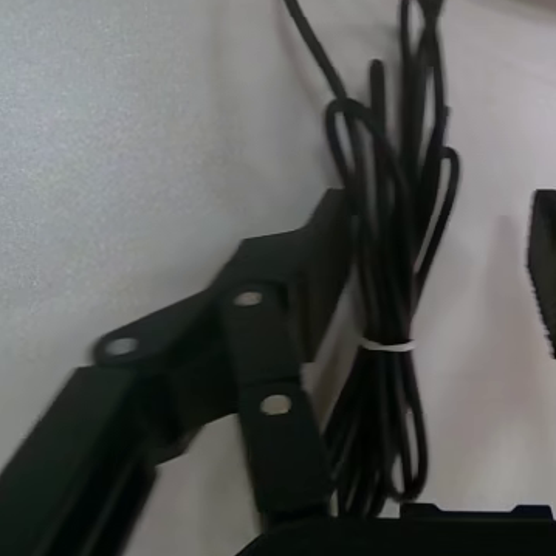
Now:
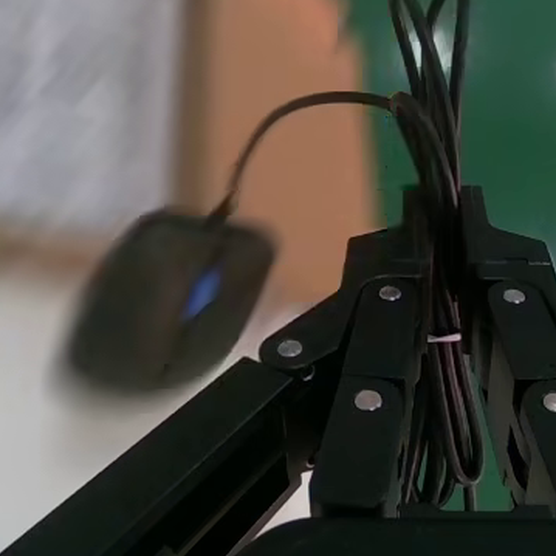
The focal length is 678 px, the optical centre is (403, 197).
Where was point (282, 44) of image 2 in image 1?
out of view
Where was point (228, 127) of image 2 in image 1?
out of view
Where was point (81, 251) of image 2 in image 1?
out of view
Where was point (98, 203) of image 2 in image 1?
out of view
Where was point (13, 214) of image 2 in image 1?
out of view
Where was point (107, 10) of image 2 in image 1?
out of view
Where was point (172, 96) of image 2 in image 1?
out of view
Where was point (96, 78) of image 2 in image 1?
out of view
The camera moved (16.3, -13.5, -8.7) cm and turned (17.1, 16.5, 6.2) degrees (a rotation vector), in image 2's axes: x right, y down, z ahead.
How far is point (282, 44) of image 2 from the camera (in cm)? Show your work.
Same point in image 1: out of view, so can't triangulate
Depth ≈ 46.2 cm
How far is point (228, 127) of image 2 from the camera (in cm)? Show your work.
Same point in image 1: out of view, so can't triangulate
Depth ≈ 40.7 cm
